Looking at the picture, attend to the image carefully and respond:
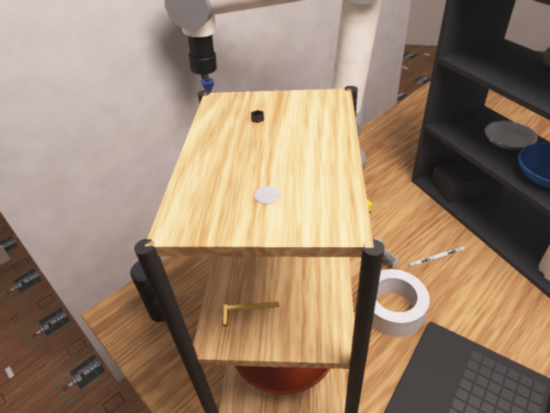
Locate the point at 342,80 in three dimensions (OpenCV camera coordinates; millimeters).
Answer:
(149, -278, 932)

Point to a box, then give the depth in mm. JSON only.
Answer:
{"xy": [463, 181], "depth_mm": 961}

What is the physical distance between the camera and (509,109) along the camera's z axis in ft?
4.216

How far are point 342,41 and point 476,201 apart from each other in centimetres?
47.8

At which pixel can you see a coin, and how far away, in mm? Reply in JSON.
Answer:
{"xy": [267, 194], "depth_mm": 416}

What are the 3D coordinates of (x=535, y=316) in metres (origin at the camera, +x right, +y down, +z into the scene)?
(0.474, 0.199, 0.769)

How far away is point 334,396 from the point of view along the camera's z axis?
26.51 inches

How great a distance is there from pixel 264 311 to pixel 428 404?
0.318 meters

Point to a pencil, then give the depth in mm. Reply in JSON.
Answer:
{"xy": [436, 256], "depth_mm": 876}

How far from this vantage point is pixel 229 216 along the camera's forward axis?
400 mm

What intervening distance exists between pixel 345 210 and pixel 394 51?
1.670m

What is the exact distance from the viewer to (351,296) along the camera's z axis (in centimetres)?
56.8

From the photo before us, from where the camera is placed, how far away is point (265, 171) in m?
0.447

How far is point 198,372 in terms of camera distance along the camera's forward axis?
0.527m

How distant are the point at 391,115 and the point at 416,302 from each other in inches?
27.93

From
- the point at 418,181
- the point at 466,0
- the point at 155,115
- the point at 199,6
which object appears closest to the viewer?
the point at 466,0

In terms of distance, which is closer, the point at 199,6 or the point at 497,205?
the point at 199,6

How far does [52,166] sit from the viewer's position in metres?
1.014

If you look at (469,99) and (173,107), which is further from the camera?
(173,107)

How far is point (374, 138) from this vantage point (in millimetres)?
1217
